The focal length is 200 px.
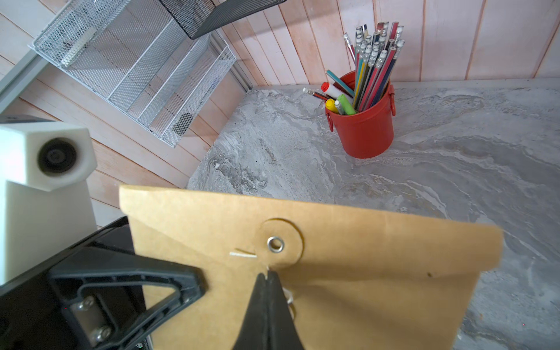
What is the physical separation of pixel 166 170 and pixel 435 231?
0.704 meters

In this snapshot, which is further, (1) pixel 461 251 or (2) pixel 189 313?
(2) pixel 189 313

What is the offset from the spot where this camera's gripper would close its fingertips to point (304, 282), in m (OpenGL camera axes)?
(0.017, 0.000, -0.001)

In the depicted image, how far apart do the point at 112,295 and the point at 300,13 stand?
547mm

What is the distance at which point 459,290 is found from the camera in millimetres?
82

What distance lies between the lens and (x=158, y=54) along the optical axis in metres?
0.505

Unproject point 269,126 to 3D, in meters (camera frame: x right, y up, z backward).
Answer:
(0.003, 0.130, -0.585)

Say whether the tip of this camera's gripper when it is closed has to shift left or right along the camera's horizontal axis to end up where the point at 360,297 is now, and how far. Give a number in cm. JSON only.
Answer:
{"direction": "right", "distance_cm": 4.3}

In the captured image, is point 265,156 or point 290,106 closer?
point 265,156

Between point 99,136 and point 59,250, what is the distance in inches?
21.84

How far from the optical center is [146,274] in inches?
3.99

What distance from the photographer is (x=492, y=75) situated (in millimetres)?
342

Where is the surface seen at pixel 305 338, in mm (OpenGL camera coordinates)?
(20, -82, -104)

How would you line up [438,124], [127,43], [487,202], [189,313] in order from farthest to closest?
1. [127,43]
2. [438,124]
3. [487,202]
4. [189,313]

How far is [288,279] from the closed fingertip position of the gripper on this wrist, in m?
0.009

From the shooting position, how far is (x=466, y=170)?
28.4 centimetres

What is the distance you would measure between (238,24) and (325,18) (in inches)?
10.98

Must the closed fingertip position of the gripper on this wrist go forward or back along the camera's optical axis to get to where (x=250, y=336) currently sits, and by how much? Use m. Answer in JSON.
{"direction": "back", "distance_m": 0.034}

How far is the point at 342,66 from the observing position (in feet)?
1.606

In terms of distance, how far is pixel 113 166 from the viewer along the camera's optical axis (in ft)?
1.843

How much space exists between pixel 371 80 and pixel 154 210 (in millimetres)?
294

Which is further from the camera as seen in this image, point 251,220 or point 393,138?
point 393,138

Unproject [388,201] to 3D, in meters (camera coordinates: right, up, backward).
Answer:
(0.196, -0.045, -0.319)

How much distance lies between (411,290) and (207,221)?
9.9 centimetres

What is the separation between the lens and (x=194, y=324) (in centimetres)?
11.2

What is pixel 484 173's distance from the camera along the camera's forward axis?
0.271 metres

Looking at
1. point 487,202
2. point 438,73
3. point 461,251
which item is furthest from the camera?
point 438,73
